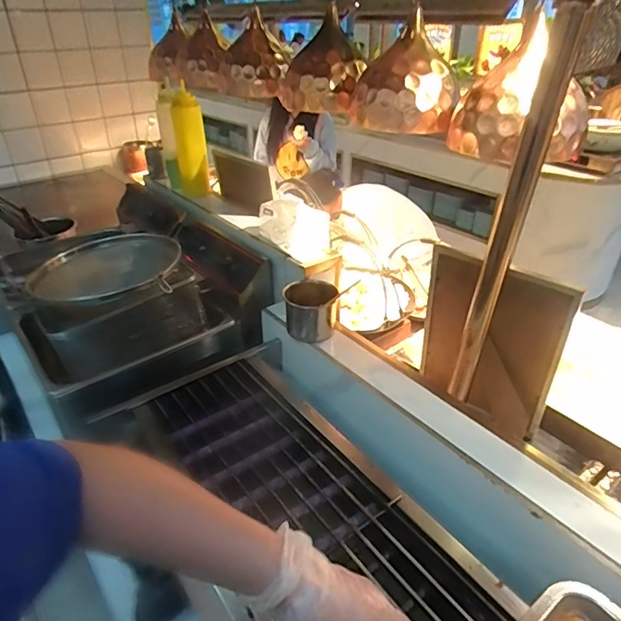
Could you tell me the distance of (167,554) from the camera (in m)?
0.34

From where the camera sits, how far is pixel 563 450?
0.81 m

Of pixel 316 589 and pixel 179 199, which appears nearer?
pixel 316 589

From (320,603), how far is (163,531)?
0.405 ft

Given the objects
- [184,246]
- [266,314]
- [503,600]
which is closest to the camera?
[503,600]

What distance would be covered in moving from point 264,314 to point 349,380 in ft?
0.67

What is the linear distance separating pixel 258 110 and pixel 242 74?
123.3cm

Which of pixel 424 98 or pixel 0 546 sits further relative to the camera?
pixel 424 98

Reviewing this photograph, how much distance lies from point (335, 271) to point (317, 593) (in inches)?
24.78

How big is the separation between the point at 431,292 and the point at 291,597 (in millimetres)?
595

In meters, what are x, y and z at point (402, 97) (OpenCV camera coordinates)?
(0.201, -0.463, 1.037)

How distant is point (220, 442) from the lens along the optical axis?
700mm

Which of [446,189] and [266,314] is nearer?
[266,314]

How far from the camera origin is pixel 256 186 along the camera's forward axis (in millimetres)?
1111

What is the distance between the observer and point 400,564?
0.56m

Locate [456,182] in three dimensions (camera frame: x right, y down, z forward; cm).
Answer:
(81.9, -71.8, 266.9)

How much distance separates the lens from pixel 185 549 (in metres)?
0.34

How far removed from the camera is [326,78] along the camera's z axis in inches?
47.47

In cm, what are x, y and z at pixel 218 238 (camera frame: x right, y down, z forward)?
(-17.8, -14.0, 92.8)

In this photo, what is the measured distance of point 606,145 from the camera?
2.27 meters

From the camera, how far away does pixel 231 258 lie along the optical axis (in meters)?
0.90

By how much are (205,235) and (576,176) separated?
2.11 meters

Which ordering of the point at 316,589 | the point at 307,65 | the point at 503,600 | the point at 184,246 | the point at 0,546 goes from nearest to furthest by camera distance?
1. the point at 0,546
2. the point at 316,589
3. the point at 503,600
4. the point at 184,246
5. the point at 307,65
